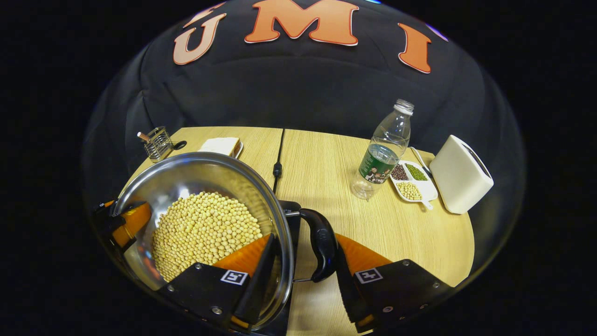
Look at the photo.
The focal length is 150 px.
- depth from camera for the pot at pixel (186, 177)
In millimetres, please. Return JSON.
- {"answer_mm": 187}
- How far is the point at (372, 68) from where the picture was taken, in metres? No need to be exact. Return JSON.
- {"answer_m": 0.32}
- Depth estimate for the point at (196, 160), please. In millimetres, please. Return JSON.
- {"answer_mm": 177}
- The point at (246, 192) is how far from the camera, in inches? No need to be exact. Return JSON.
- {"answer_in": 7}
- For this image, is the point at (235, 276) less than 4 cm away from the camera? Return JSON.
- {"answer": false}
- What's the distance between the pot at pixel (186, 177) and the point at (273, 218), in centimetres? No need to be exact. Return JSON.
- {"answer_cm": 17}
